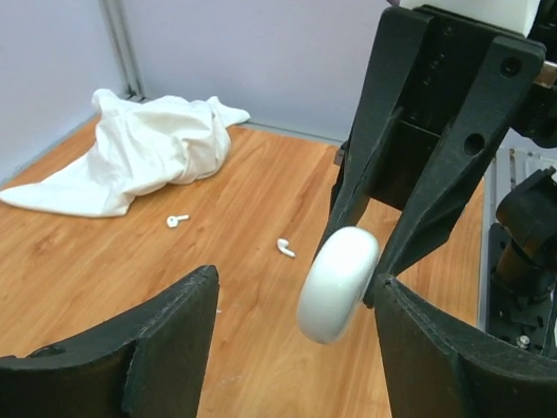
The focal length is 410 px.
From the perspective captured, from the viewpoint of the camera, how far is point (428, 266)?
51.8 cm

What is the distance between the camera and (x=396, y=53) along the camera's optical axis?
0.182m

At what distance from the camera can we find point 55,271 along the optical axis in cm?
52.5

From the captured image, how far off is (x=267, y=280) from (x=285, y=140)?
31.1 cm

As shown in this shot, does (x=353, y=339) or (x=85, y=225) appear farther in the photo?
(x=85, y=225)

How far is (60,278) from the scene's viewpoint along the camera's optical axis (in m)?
0.516

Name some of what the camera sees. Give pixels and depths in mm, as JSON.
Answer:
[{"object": "crumpled white cloth", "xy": [152, 150], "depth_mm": 602}]

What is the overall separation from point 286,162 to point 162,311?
602mm

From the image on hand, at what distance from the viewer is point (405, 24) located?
0.584 feet

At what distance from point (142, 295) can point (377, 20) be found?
541 millimetres

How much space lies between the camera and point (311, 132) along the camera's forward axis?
33.18 inches

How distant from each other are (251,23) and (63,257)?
0.495 metres

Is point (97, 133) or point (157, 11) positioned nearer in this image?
point (97, 133)

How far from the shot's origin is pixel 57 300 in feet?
1.611

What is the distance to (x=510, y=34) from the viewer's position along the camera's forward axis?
17.1 centimetres

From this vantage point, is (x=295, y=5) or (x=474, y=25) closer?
(x=474, y=25)

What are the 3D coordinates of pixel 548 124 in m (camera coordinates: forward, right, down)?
(0.266, 0.178, -0.056)

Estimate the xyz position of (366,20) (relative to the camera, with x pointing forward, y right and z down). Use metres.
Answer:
(0.666, 0.142, -0.302)
